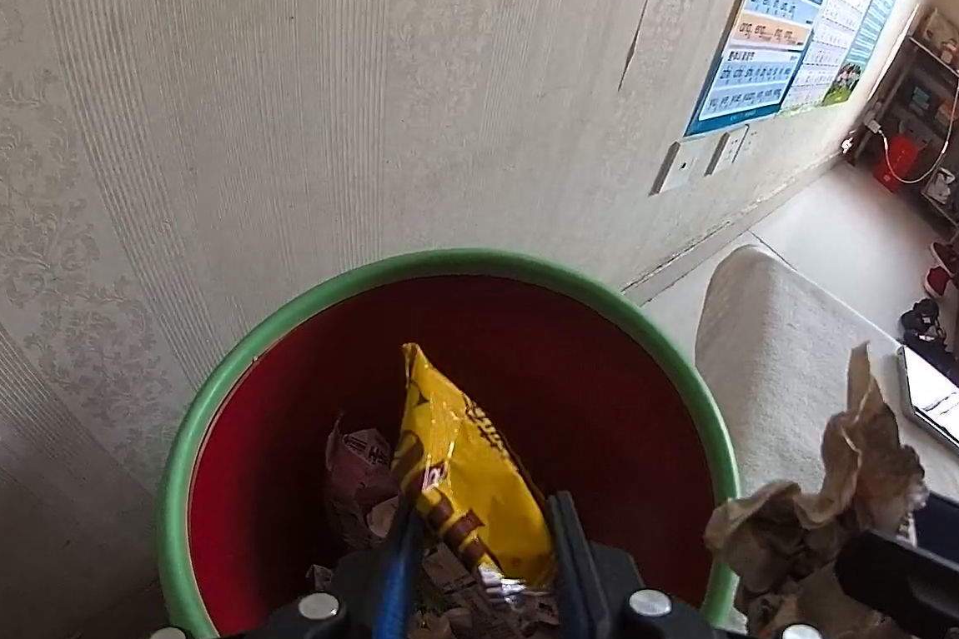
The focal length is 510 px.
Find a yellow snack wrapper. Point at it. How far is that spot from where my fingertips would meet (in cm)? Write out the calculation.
Where the fingertips would meet: at (487, 514), depth ≈ 13.1 cm
Yellow snack wrapper: at (456, 467), depth ≈ 11.2 cm
Ahead = object depth − fingertip depth = 11.2 − 13.1 = -1.9 cm
Right of the fingertips ≈ -0.7 cm
Down from the fingertips ≈ -1.6 cm
Distance = √(ahead² + right² + down²) = √((-1.9)² + (-0.7)² + (-1.6)²) = 2.6 cm
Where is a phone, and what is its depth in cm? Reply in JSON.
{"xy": [924, 392], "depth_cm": 30.0}
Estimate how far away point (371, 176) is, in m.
0.32
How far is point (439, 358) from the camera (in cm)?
29.3
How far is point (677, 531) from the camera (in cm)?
22.7
